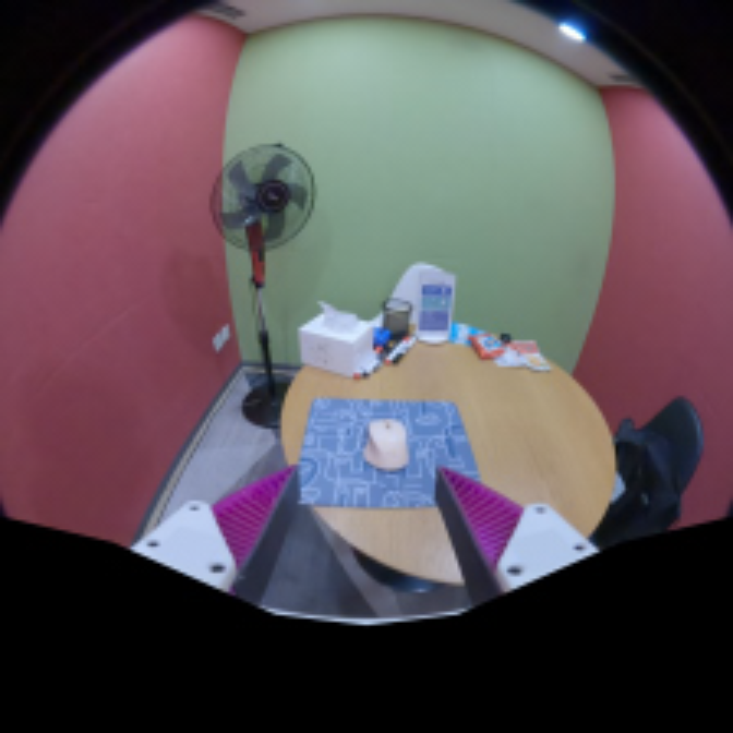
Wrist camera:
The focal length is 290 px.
As far as I can tell, point [273, 420] is 152.4 centimetres from the camera.
Point [404, 505] has a depth from the camera of 39.0 centimetres.
The direct distance between point [194, 201] and point [407, 148] works out to 110.6 centimetres.
